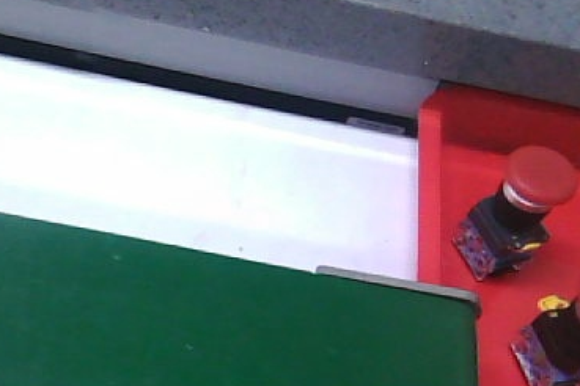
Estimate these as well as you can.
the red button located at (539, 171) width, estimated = 0.04 m
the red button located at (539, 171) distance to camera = 0.39 m
